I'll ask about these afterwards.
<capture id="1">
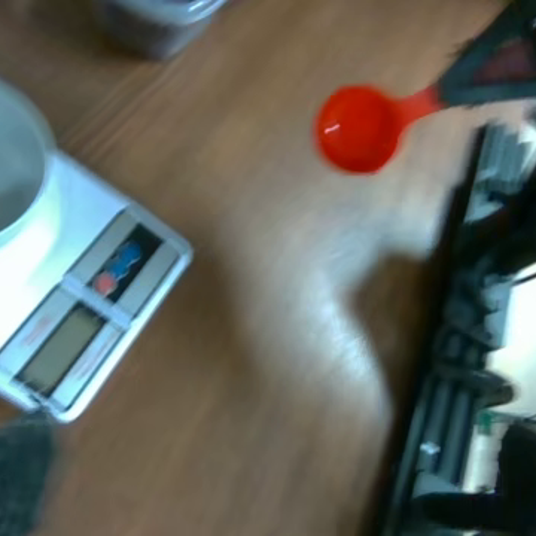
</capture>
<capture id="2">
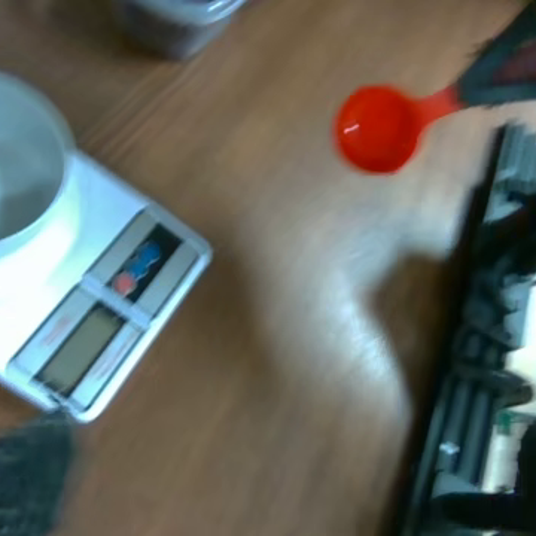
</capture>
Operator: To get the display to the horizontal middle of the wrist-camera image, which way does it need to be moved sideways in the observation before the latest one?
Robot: right
